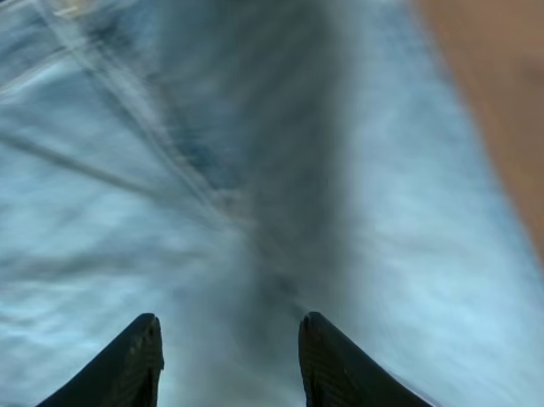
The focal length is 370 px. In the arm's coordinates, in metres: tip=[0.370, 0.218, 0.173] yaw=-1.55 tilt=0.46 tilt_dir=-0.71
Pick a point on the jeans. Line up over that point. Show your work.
Jeans: at (194, 158)
Going straight down, the gripper lands at: (149, 218)
Error right in the picture: about 0.033 m
Error up in the picture: about 0.042 m
Picture right, in the arm's axes = (cos(yaw), sin(yaw)) = (cos(-1.55), sin(-1.55)) = (0.021, -1.000)
Picture up, in the arm's axes = (-sin(yaw), cos(yaw)) = (1.000, 0.021)
Move = error right * picture right + error up * picture up = 0.033 * (0.021, -1.000) + 0.042 * (1.000, 0.021) = (0.043, -0.032) m
New position = tip + move = (0.370, 0.218) + (0.043, -0.032) = (0.413, 0.186) m
Length of the move = sqrt(0.043^2 + (-0.032)^2) = 0.054 m
Lined up before the move (within 0.02 m)? 0.054 >= 0.02, so no
